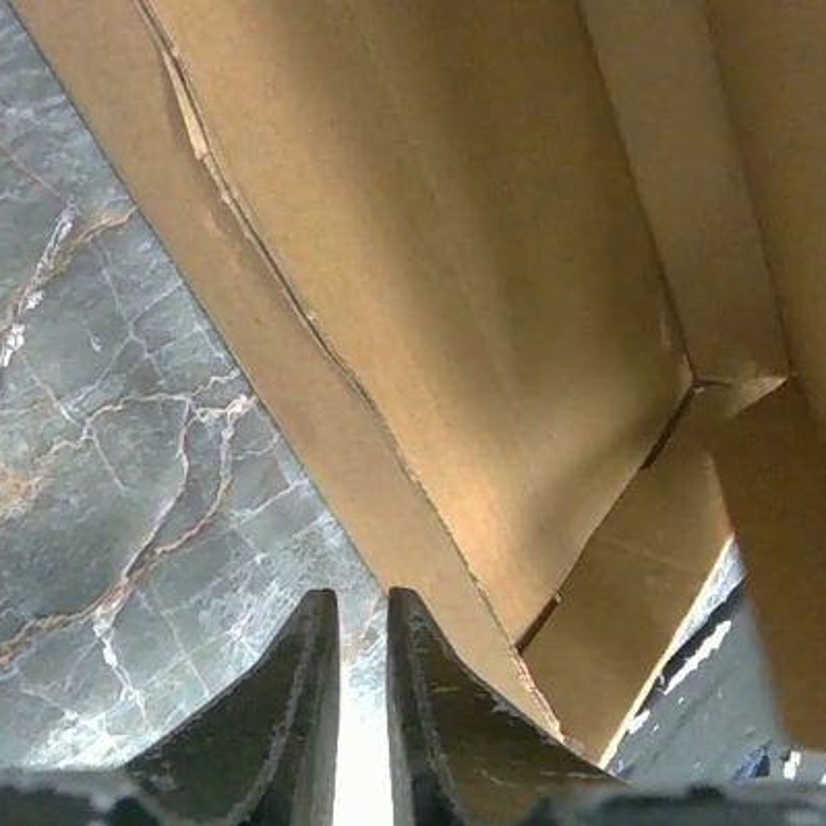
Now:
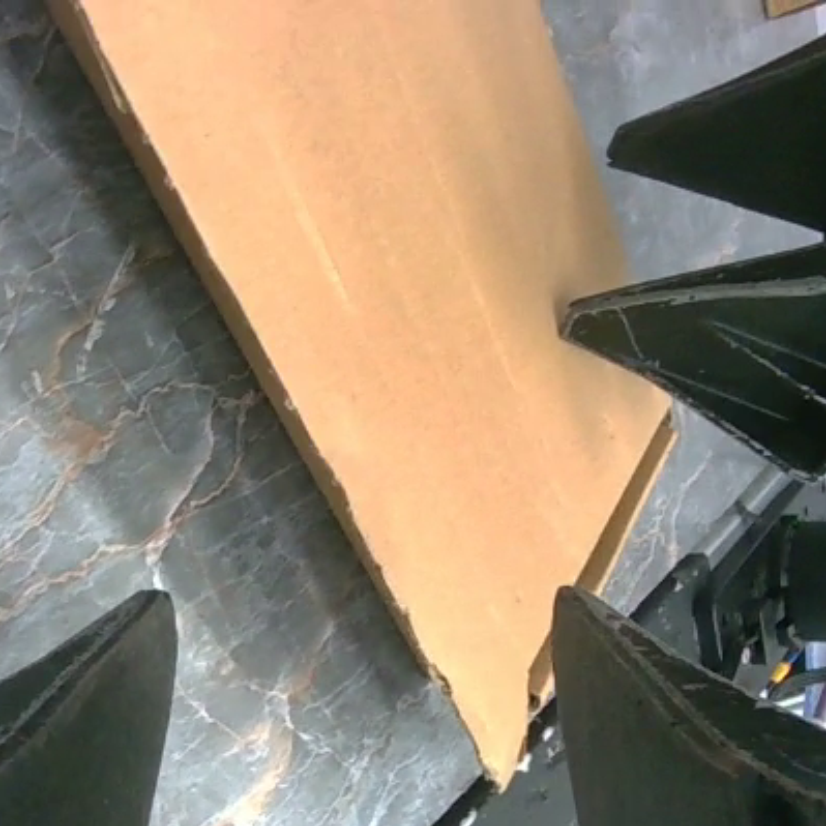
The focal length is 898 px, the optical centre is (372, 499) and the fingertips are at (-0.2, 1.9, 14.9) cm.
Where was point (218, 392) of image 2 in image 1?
[196, 402]
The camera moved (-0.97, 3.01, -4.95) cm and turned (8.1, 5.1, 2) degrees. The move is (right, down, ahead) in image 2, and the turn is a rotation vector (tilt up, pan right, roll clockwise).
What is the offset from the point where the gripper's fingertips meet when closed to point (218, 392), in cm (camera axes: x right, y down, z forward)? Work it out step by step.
Same point in image 1: (196, 402)
Lens distortion: small
Corrected for the turn = (196, 402) rotated by (-8.1, -5.1, -2) degrees = (111, 536)
Parallax in y = 536 − 392 = 144 px
Pixels from centre = 536 − 499 = 37 px
Depth = (focal length × move down − pixels from centre × move ahead) ÷ parallax = (898 × 3.01 − 37 × (-4.95)) ÷ 144 = (2702.98 − (-183.15)) ÷ 144 = 2886.13 ÷ 144 = 20.0 cm
Right of the camera = (x − centre x) × depth ÷ focal length = (218 − 372) × 20.0 ÷ 898 = -3.4 cm
Down from the camera = (y − centre y) × depth ÷ focal length = (392 − 499) × 20.0 ÷ 898 = -2.4 cm
Offset = (right, down, depth) − fingertips = (-3.4, -2.4, 20.0) − (-0.2, 1.9, 14.9) = (-3.2, -4.3, 5.1) cm
If I closed now, would that point be between the fingertips? no
